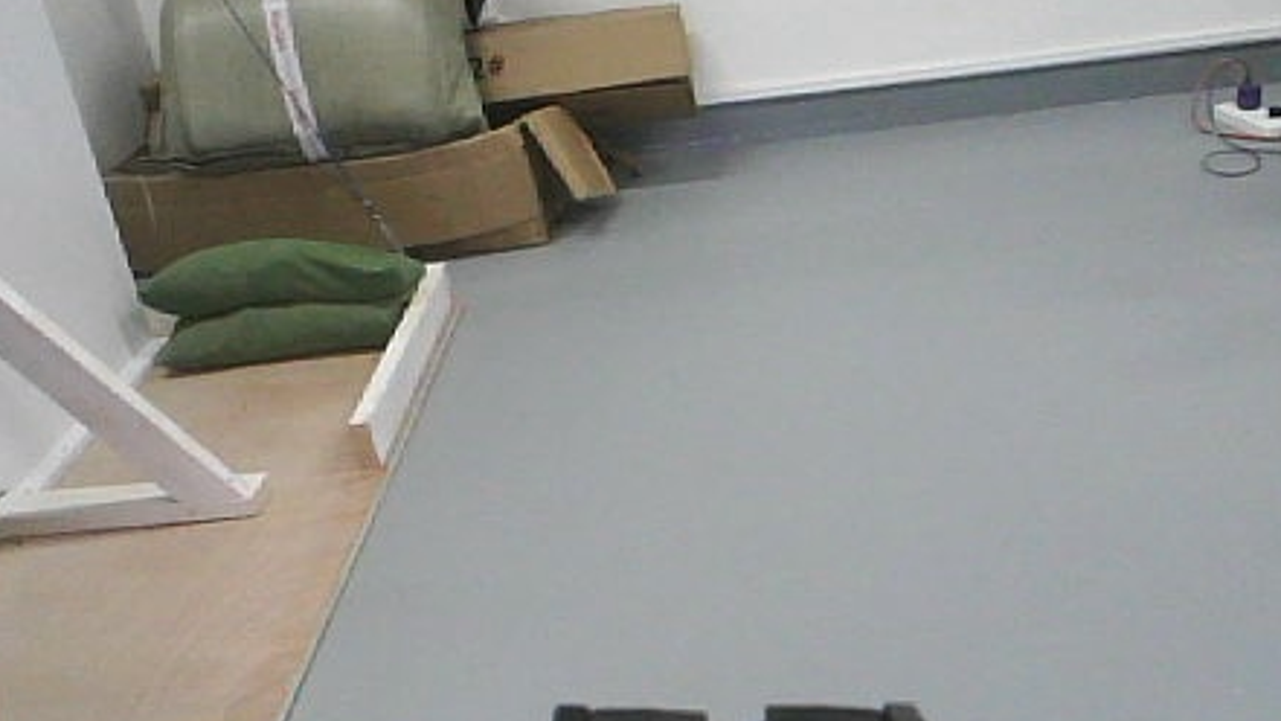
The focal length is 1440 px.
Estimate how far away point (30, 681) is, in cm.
175.5
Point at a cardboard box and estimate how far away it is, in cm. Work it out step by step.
Pixel: (614, 68)
Opposite edges: (575, 14), (588, 127)
Size in pixels = sqrt((588 - 575)^2 + (127 - 14)^2) = 114 px
True size: about 23.6 cm
Depth = focal length * true size / size in pixels = 1440 * 23.6 / 114 = 298.1 cm
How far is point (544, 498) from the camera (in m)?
2.03
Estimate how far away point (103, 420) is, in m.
1.99
